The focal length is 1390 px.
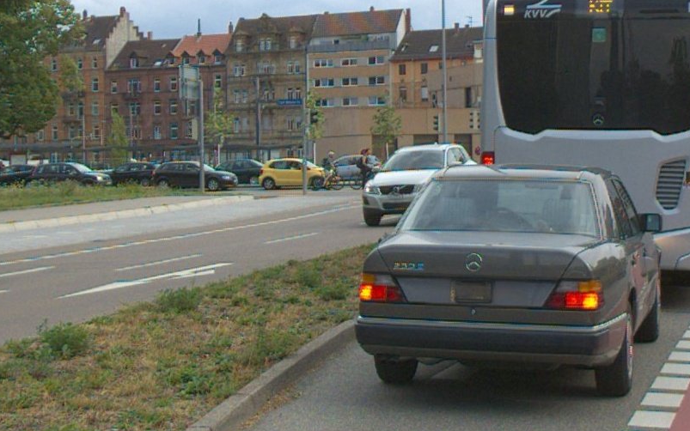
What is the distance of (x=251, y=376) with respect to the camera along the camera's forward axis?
8.90 m

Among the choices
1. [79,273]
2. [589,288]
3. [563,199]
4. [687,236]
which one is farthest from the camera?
[79,273]

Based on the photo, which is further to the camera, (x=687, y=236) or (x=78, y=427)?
(x=687, y=236)

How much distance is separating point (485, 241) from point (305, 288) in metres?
6.71

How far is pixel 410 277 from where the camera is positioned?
334 inches

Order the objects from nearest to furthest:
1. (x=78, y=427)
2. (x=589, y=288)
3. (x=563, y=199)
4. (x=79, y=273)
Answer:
1. (x=78, y=427)
2. (x=589, y=288)
3. (x=563, y=199)
4. (x=79, y=273)

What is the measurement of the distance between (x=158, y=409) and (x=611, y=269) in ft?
9.06

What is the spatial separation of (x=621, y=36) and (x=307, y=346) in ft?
18.0

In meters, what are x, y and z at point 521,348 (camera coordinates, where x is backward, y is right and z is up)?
(-8.25, 1.05, -0.75)

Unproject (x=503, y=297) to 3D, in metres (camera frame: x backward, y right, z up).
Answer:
(-8.34, 0.95, -0.47)

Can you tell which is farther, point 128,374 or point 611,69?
point 611,69

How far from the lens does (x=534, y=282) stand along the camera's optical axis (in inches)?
324

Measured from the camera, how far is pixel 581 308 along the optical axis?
317 inches

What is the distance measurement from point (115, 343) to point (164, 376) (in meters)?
1.83

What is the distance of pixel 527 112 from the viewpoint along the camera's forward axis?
47.1 feet

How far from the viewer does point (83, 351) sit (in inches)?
406

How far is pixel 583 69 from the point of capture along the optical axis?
46.5ft

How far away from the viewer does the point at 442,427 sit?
804 cm

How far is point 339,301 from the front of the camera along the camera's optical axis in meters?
13.5

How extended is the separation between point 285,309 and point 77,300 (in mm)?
3700

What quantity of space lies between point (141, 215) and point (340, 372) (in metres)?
28.9

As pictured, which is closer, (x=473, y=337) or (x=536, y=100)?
(x=473, y=337)

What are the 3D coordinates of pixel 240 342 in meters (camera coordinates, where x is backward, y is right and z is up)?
(-10.87, -0.81, -0.95)
